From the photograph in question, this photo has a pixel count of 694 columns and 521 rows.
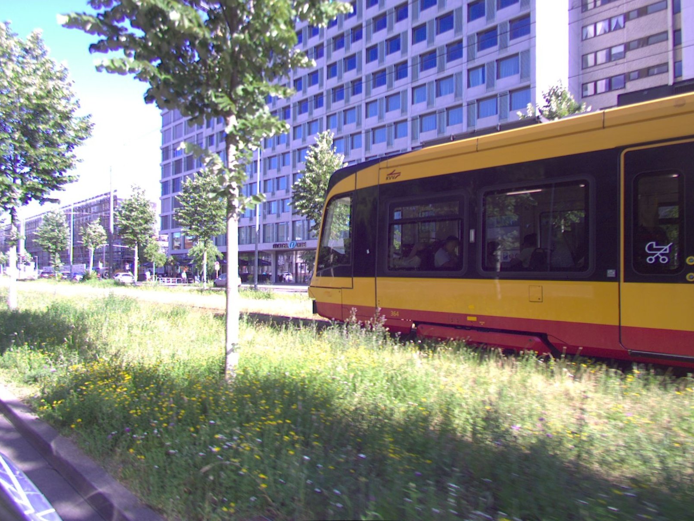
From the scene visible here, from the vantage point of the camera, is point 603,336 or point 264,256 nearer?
point 603,336

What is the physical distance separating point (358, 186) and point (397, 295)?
6.89 ft

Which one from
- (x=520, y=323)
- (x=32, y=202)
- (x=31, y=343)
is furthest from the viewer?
(x=32, y=202)

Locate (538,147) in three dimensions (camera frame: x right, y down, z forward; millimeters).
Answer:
(2582, -1473, 5781)

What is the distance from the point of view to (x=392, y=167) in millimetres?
7443

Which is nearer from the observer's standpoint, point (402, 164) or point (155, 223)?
point (402, 164)

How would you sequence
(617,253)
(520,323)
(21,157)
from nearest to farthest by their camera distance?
(617,253) → (520,323) → (21,157)

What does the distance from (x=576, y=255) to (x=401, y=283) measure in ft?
8.77

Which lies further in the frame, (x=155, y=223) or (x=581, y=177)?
(x=155, y=223)

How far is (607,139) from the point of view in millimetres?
5291

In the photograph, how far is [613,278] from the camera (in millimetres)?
5061

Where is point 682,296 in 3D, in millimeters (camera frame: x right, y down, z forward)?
(3706, 382, 4711)

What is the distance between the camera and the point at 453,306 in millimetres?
6535

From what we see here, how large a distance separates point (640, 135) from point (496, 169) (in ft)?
5.74

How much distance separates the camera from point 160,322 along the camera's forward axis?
30.7ft

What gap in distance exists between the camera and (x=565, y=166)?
18.1 feet

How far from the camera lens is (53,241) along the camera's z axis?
151ft

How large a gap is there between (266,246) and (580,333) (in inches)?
2041

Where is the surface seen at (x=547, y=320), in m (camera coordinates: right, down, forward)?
(2.64, 0.76, 5.65)

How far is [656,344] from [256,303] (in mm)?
14365

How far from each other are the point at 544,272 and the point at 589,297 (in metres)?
0.62

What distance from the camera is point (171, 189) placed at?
77840mm

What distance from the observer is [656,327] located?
4864 mm
